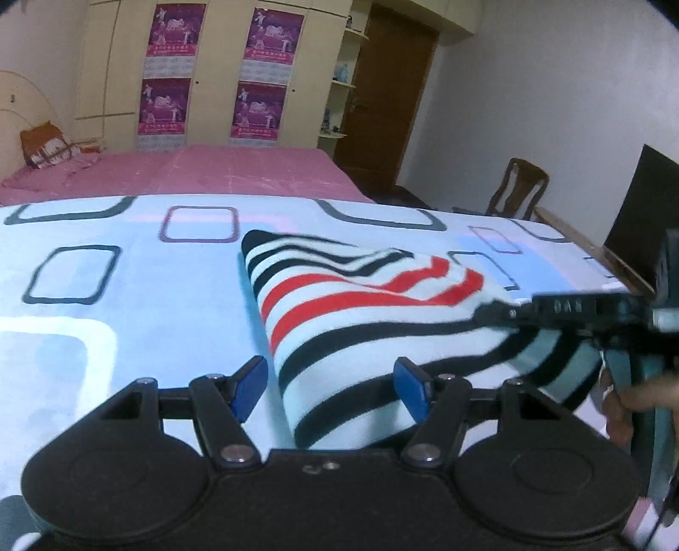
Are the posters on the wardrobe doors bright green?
No, the posters are mostly purple and pink.

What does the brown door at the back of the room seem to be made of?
Wood

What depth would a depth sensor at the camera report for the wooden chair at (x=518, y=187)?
207 centimeters.

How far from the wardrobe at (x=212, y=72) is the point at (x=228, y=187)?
146 centimeters.

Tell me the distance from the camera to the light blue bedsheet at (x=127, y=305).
25 centimeters.

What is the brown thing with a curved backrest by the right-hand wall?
A chair

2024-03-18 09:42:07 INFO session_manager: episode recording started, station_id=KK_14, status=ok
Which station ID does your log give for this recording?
KK_14

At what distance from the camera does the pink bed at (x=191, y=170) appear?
127 centimeters.

